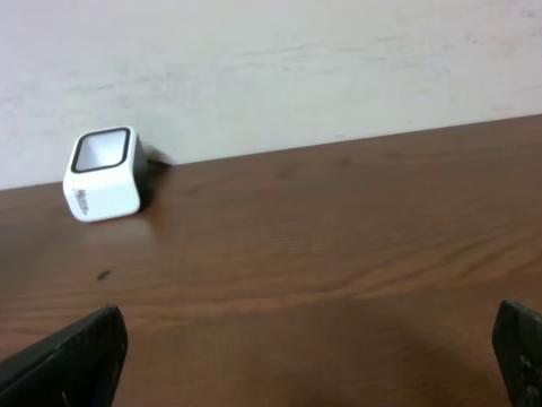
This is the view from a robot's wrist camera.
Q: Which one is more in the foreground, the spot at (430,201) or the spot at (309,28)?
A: the spot at (430,201)
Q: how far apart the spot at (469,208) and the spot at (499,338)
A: 34.5 centimetres
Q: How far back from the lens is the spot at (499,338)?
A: 8.8 centimetres
